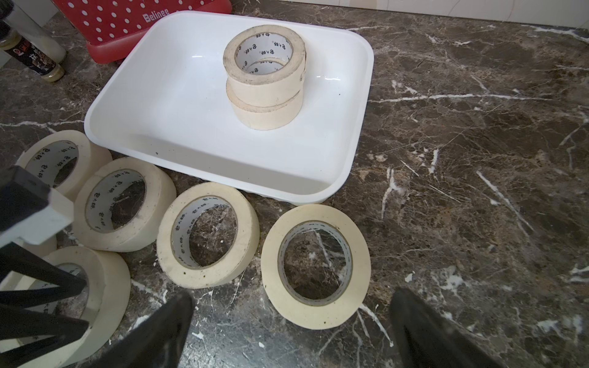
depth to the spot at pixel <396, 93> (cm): 33.5
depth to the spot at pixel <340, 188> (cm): 28.4
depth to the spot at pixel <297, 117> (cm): 32.9
